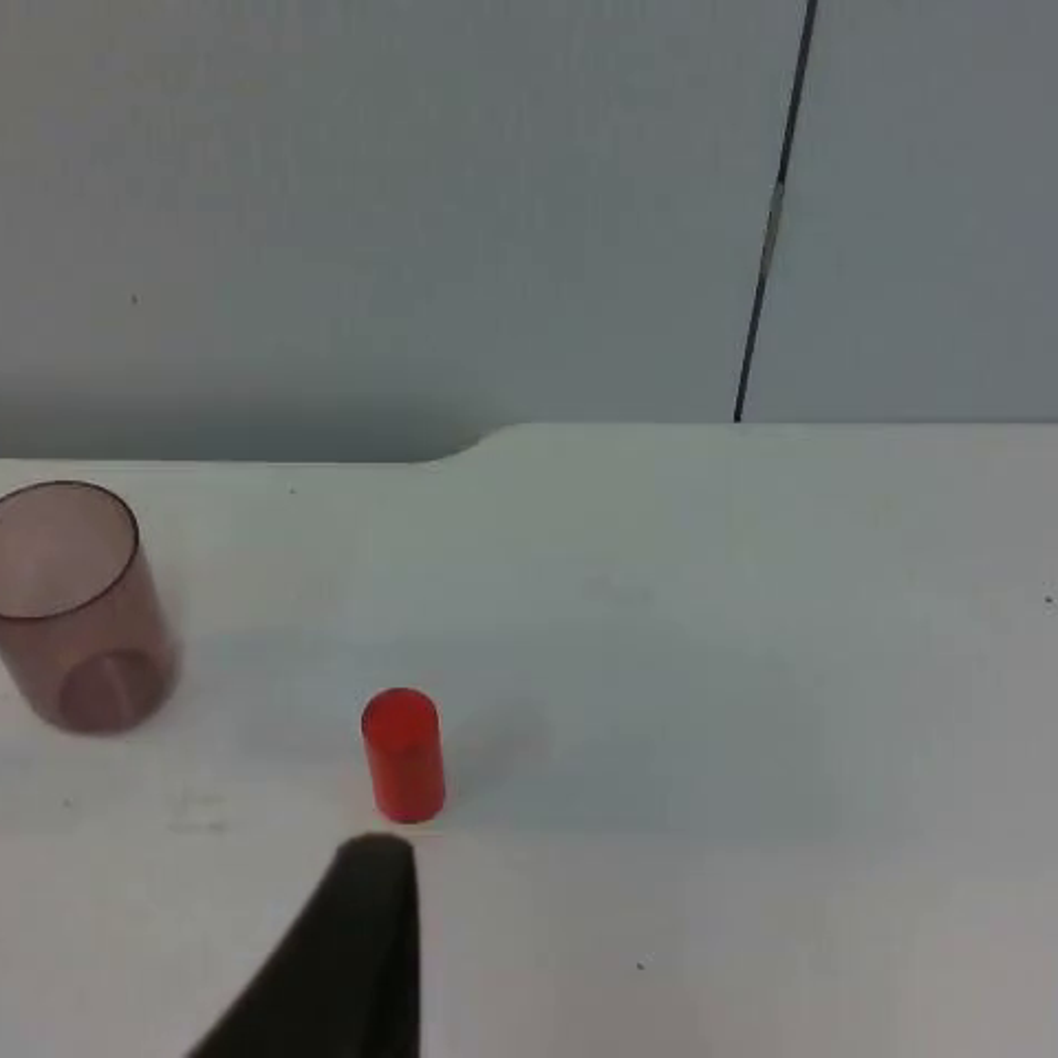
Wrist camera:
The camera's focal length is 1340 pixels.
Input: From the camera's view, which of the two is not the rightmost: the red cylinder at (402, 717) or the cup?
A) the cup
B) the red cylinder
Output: A
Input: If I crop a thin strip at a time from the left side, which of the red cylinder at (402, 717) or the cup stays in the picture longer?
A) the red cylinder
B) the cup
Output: A
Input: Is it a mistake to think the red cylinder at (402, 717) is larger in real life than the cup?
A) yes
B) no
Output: A
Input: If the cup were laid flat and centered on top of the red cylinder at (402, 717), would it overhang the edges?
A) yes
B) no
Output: A
